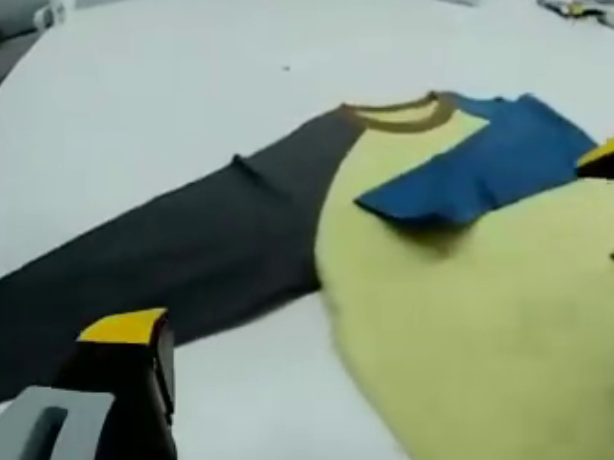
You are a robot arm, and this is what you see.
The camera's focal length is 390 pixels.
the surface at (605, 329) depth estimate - 0.204 m.
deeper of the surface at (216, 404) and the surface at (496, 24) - The surface at (496, 24).
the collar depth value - 0.400 m.
